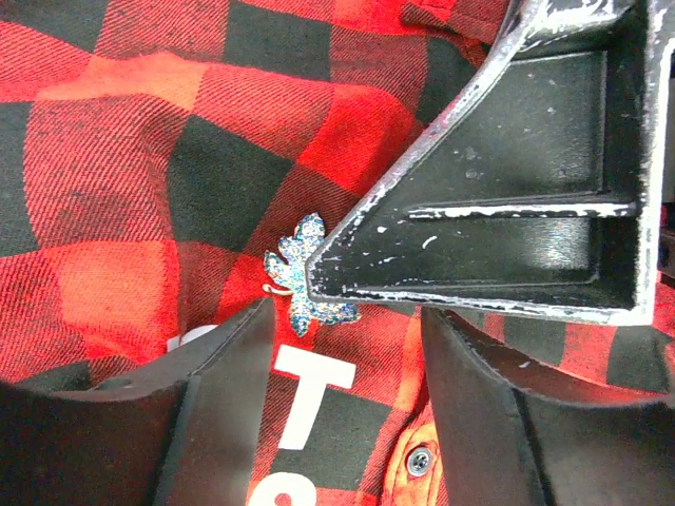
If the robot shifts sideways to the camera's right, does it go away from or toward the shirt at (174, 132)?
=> Away from.
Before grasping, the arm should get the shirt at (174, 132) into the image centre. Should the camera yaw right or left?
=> Left.
